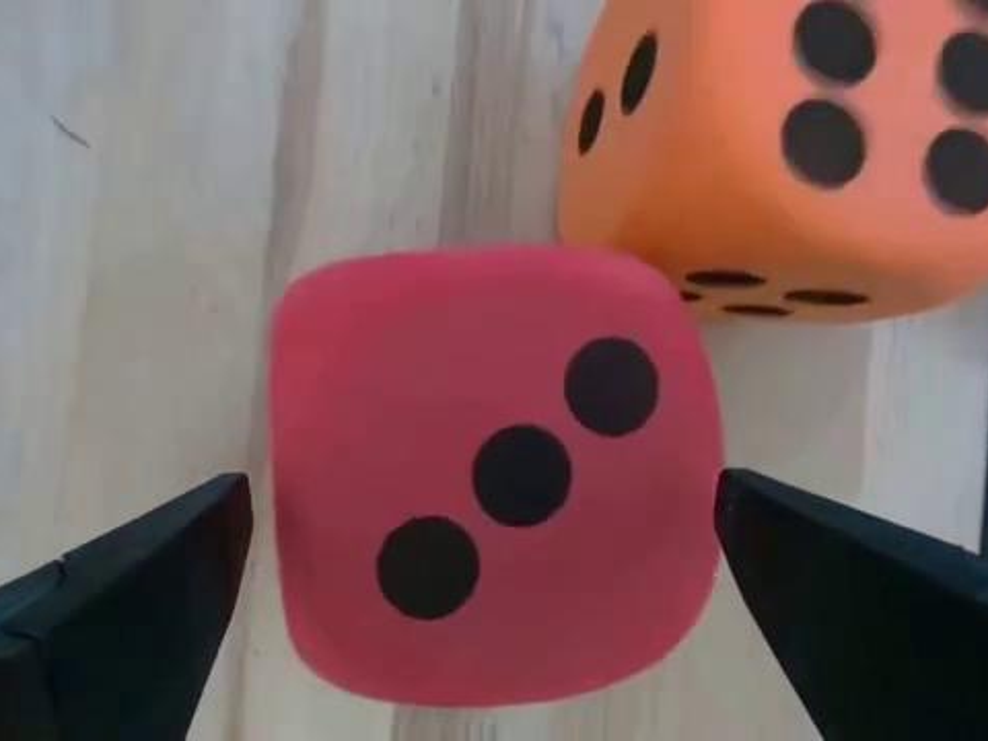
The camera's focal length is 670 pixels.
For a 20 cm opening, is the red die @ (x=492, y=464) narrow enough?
Yes
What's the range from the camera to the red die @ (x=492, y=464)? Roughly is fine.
Approx. 11 cm
